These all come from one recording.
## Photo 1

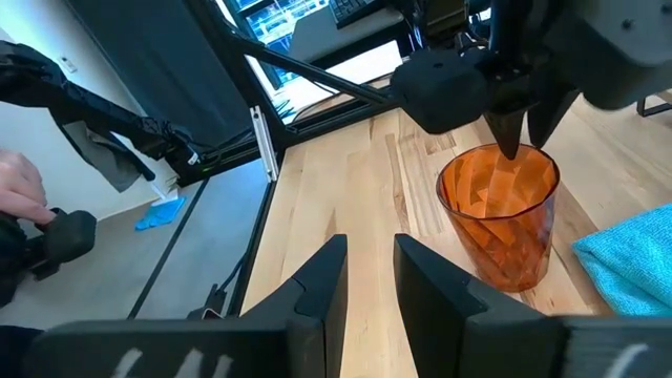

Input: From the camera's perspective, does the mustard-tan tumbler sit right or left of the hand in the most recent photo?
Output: Right.
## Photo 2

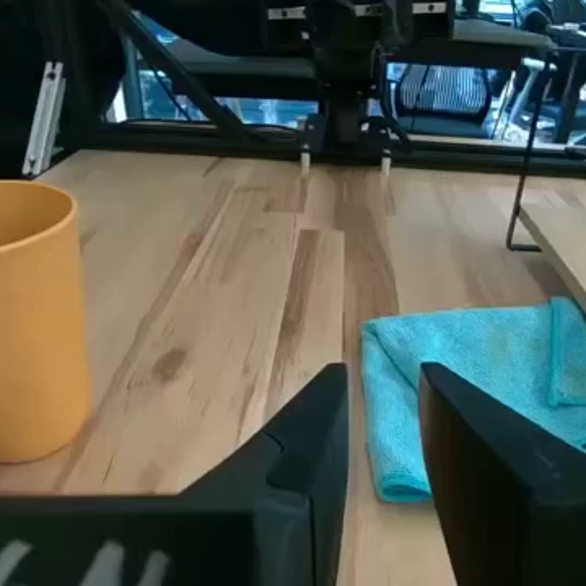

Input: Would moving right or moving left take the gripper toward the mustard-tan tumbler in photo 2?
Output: Left.
